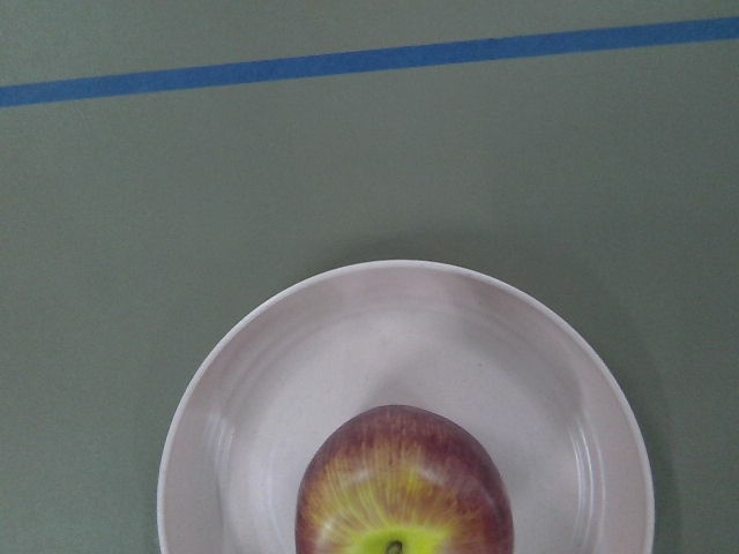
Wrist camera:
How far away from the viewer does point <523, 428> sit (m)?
0.235m.

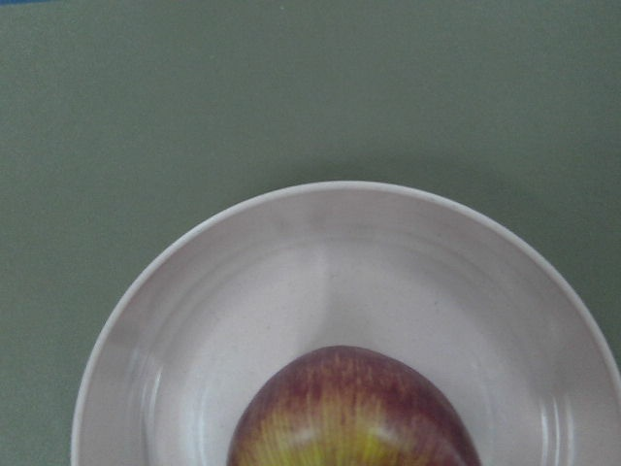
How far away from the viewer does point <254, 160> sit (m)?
0.190m.

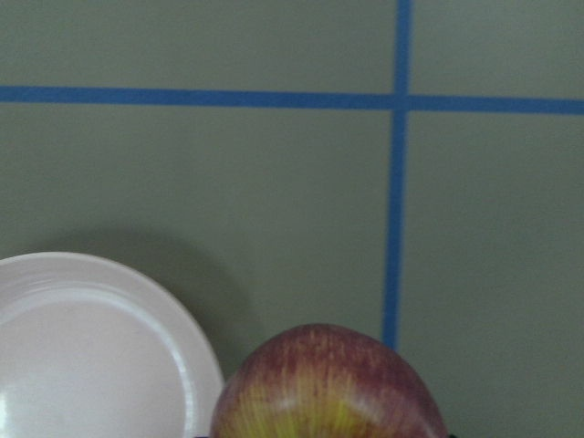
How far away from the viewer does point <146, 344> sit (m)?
0.254m.

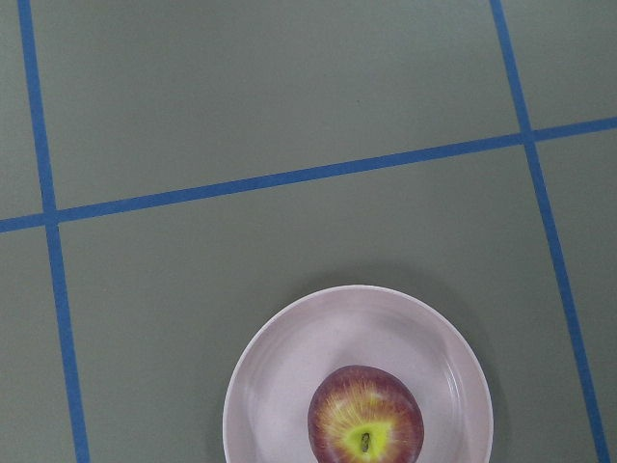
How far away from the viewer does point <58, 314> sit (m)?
0.350m.

